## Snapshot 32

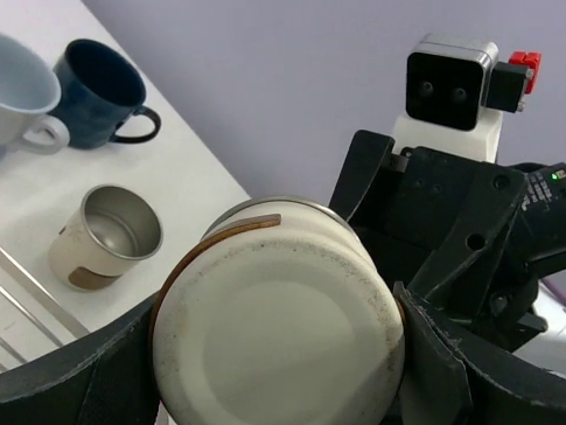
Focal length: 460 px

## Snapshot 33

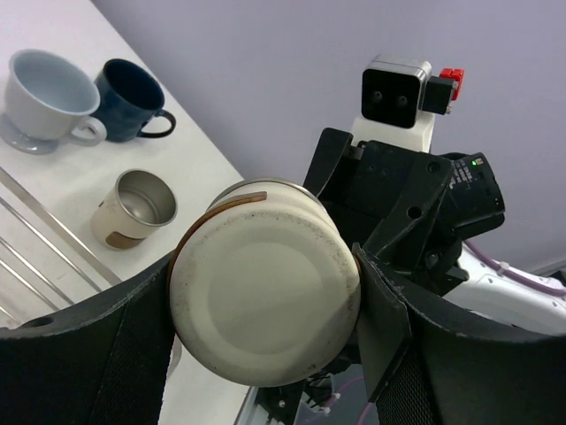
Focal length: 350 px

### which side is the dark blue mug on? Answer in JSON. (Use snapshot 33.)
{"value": "left"}

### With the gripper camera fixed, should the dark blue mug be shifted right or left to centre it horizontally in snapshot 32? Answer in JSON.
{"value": "right"}

